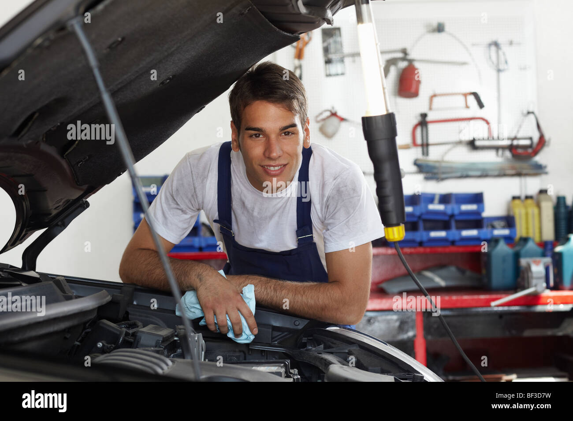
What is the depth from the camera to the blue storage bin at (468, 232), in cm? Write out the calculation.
Opposite edges: (453, 234), (487, 234)
Real size across the view ~ 19.7 cm
Size in the image = 487 - 453 = 34 px
Focal length ~ 480 px
Depth = focal length * real size / size in the image = 480 * 19.7 / 34 = 278.1 cm
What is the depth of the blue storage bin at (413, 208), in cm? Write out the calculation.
Opposite edges: (412, 194), (414, 221)
Real size across the view ~ 16.1 cm
Size in the image = sqrt((414 - 412)**2 + (221 - 194)**2) = 27 px
Depth = focal length * real size / size in the image = 480 * 16.1 / 27 = 286.2 cm
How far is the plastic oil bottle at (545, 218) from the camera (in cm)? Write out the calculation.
Opposite edges: (544, 188), (549, 241)
Real size across the view ~ 33.6 cm
Size in the image = sqrt((549 - 544)**2 + (241 - 188)**2) = 53 px
Depth = focal length * real size / size in the image = 480 * 33.6 / 53 = 304.3 cm
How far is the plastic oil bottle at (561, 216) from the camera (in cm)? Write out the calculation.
Opposite edges: (561, 195), (561, 240)
Real size across the view ~ 28.9 cm
Size in the image = 240 - 195 = 45 px
Depth = focal length * real size / size in the image = 480 * 28.9 / 45 = 308.3 cm
